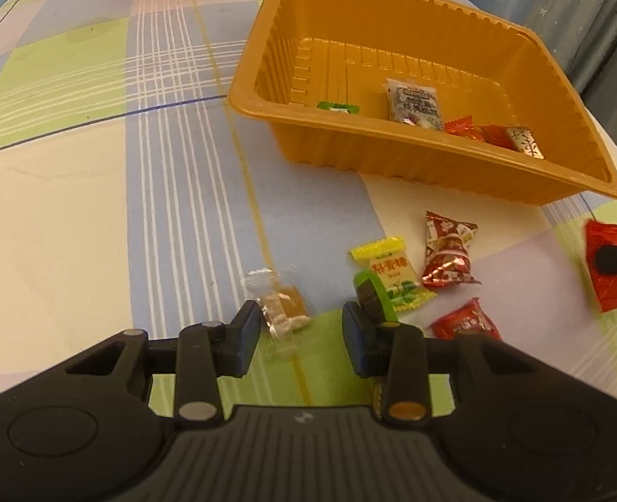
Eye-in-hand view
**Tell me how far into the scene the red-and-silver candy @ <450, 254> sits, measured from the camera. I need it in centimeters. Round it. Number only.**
20

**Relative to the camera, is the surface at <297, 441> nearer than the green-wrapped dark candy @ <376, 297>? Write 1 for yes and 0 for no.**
1

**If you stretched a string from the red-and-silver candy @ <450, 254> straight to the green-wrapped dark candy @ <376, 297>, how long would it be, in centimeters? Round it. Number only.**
7

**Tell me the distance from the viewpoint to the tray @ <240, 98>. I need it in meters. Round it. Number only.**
0.16

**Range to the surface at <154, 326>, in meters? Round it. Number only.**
0.16

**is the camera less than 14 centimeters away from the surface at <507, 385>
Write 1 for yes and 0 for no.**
1

